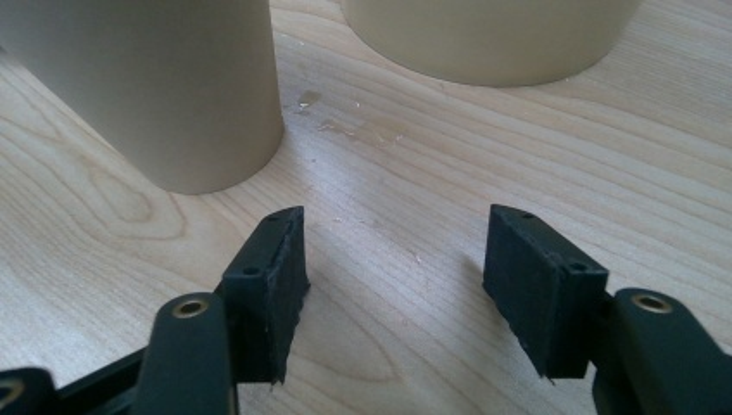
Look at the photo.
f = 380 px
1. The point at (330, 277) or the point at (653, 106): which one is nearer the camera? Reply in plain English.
The point at (330, 277) is closest.
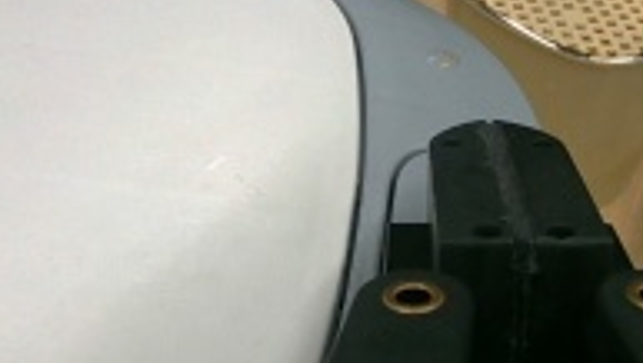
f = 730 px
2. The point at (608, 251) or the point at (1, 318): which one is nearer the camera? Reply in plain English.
The point at (608, 251) is closest.
